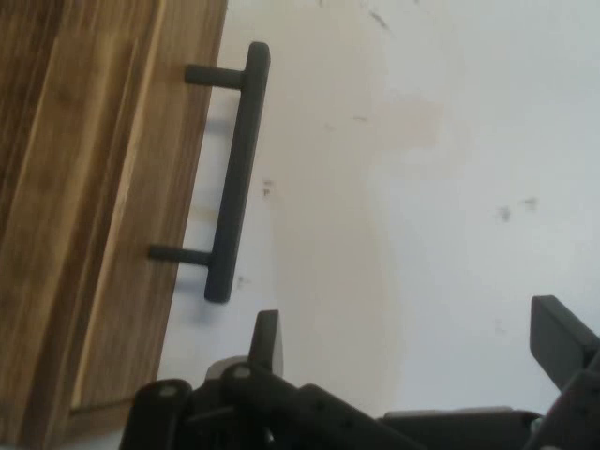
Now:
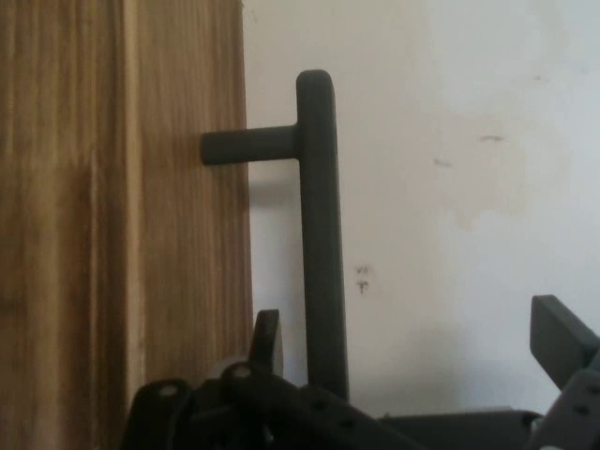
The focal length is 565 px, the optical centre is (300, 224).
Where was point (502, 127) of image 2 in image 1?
[367, 116]
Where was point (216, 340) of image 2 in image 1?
[167, 185]
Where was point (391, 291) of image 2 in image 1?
[280, 199]
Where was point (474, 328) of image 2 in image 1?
[325, 229]
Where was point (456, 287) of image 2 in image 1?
[319, 203]
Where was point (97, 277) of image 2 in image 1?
[123, 100]
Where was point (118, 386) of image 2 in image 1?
[120, 156]
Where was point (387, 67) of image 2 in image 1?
[308, 66]
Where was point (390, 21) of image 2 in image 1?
[316, 40]
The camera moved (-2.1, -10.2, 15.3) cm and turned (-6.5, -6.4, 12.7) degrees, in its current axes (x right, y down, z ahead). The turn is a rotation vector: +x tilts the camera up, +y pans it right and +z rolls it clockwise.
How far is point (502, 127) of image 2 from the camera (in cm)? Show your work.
In image 1: (367, 116)
Lens distortion: small
With the camera's turn undone = (367, 116) rotated by (6.5, 6.4, -12.7) degrees = (401, 26)
Disparity in x = 401 - 502 = -101 px
Pixels from centre = 401 - 300 = 101 px
Depth = (focal length * move right - pixels from centre * move ahead) / disparity = (565 * (-2.1) - 101 * 15.3) / (-101) = (-1186.5 - 1545.3) / (-101) = -2731.8 / (-101) = 27.0 cm
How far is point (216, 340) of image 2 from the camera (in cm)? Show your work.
In image 1: (167, 185)
Lens distortion: small
With the camera's turn undone = (167, 185) rotated by (6.5, 6.4, -12.7) degrees = (218, 145)
Disparity in y = 145 - 340 = -195 px
Pixels from centre = 145 - 224 = -79 px
Depth = (focal length * move down - pixels from centre * move ahead) / disparity = (565 * (-10.2) - (-79) * 15.3) / (-195) = (-5763 - (-1208.7)) / (-195) = -4554.3 / (-195) = 23.4 cm
